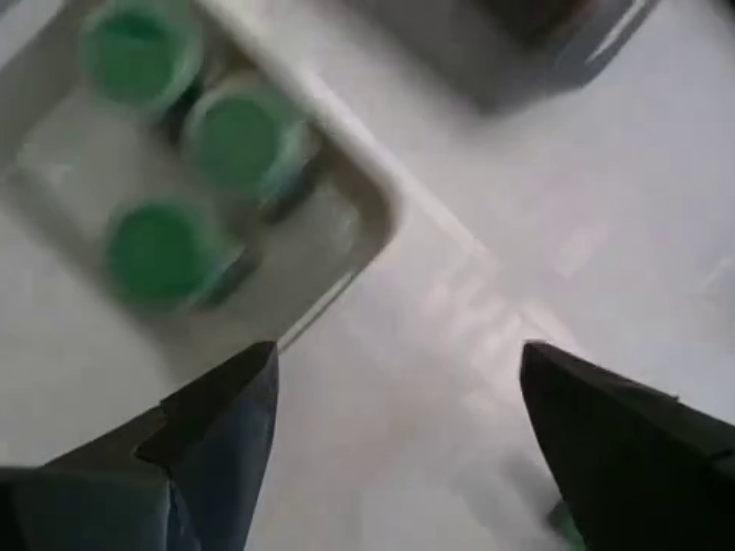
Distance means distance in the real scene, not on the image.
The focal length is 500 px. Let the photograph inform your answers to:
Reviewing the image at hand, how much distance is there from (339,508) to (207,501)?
0.891 feet

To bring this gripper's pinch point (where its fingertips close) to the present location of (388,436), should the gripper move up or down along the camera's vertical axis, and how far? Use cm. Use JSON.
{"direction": "down", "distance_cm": 8.4}

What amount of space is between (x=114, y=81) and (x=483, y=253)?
225mm

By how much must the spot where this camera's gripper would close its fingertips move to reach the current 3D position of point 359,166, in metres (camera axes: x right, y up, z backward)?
(-0.012, 0.070, -0.122)

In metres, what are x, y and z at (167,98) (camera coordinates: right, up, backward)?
(-0.077, 0.068, -0.189)

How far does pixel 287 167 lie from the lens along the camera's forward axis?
19.5 cm

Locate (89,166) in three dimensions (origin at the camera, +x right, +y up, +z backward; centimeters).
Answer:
(-16.4, 6.5, -28.7)

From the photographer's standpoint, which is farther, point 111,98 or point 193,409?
point 111,98

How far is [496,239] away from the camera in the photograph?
1.053ft

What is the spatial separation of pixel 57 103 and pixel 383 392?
258 millimetres

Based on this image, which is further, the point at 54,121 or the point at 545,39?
the point at 545,39

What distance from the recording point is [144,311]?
0.294 meters

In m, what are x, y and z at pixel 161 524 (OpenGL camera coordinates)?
(-0.023, -0.028, -0.055)

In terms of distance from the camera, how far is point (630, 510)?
7.3 centimetres

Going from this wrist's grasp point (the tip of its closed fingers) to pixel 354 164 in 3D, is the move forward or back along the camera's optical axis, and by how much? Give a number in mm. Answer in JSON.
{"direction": "forward", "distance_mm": 123}

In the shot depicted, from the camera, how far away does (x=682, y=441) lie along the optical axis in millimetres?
65

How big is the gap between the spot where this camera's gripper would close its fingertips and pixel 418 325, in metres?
0.208

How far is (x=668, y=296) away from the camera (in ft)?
1.106

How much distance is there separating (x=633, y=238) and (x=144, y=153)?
0.315 metres

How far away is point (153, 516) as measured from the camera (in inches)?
2.09

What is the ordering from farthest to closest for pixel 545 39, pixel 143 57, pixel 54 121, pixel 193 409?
1. pixel 545 39
2. pixel 54 121
3. pixel 143 57
4. pixel 193 409

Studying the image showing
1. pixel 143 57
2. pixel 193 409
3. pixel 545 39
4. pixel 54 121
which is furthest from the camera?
pixel 545 39

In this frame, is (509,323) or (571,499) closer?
(571,499)

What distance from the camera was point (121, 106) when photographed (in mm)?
192

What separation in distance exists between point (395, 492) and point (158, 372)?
0.167m

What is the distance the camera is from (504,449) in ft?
1.068

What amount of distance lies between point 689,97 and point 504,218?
0.152 m
